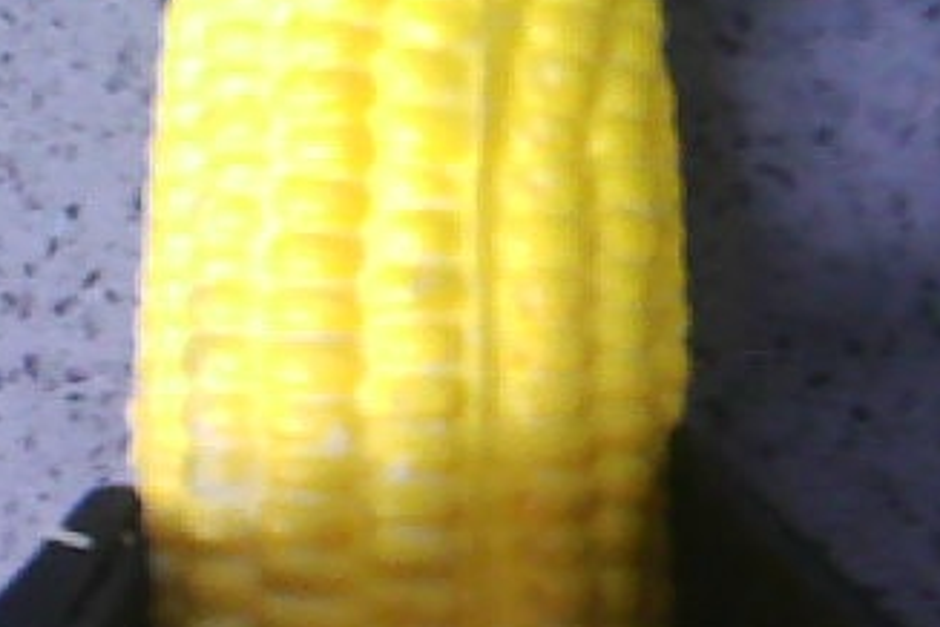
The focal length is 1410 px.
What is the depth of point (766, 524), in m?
0.101
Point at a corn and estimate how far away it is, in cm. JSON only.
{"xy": [415, 312], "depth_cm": 10.0}
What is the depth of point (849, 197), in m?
0.140
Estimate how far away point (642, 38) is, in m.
0.111
